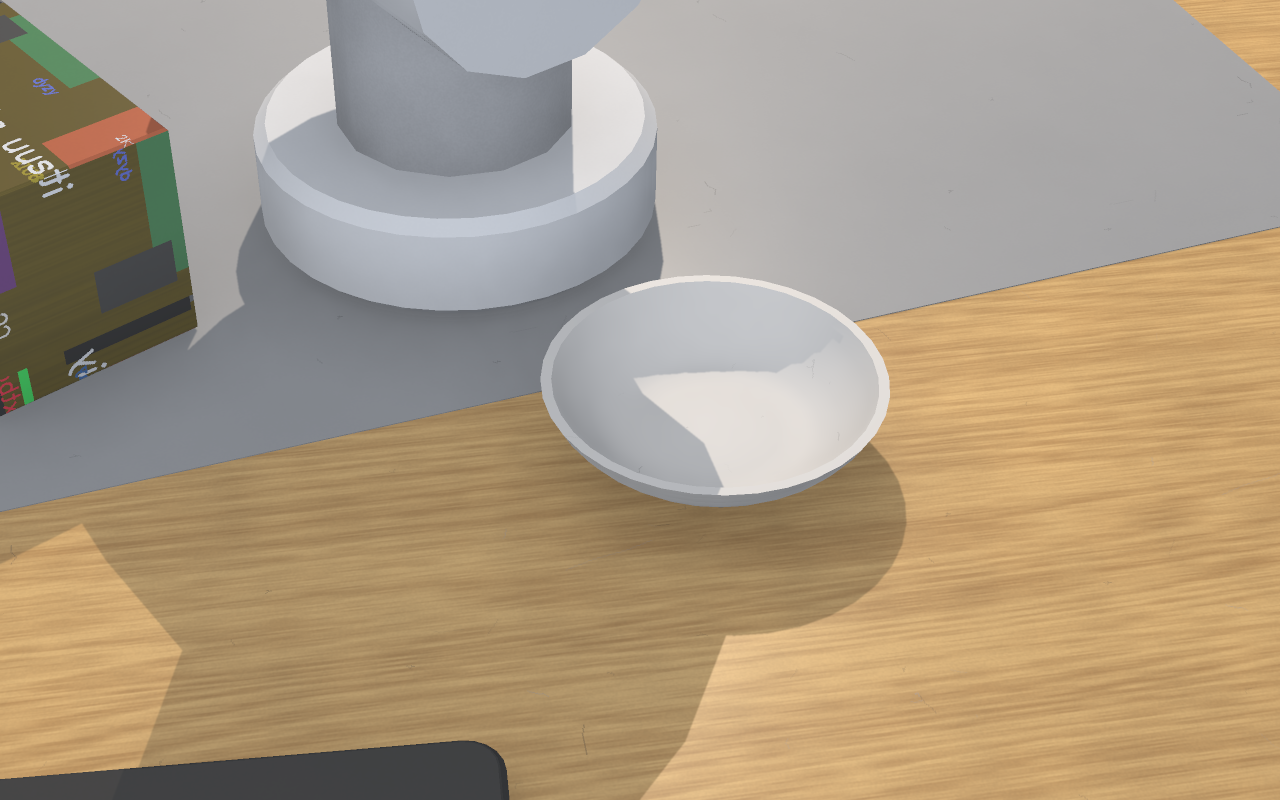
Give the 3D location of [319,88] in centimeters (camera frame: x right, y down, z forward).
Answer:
(-10.3, -10.1, 66.9)

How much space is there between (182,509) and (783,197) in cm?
23.2

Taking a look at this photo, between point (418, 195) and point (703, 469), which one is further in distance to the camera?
point (418, 195)

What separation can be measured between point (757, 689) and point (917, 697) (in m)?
0.040

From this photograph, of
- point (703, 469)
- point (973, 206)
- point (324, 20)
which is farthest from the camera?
point (324, 20)

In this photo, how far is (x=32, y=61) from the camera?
609 millimetres

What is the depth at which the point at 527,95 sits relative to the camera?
2.047 feet

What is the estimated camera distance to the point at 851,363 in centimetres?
59.3

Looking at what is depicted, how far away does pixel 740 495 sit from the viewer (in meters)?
0.541

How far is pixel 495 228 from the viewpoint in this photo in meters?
0.615

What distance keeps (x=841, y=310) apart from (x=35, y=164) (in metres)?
0.242

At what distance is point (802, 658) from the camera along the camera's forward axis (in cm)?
52.7

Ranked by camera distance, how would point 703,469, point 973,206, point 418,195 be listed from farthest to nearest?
point 973,206 → point 418,195 → point 703,469

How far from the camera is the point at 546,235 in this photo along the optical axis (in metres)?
0.622

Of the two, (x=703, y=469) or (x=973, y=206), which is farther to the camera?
(x=973, y=206)

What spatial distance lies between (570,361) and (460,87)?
9.0 cm

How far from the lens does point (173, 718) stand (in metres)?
0.508

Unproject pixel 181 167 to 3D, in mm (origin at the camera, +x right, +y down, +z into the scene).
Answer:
(-154, -78, 695)

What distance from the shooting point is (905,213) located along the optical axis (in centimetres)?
68.1

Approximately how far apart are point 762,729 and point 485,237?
0.602 feet

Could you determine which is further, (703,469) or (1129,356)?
(1129,356)

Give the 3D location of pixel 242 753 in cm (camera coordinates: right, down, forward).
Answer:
(-9.6, 8.5, 50.0)

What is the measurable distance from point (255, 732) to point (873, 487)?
0.602 ft
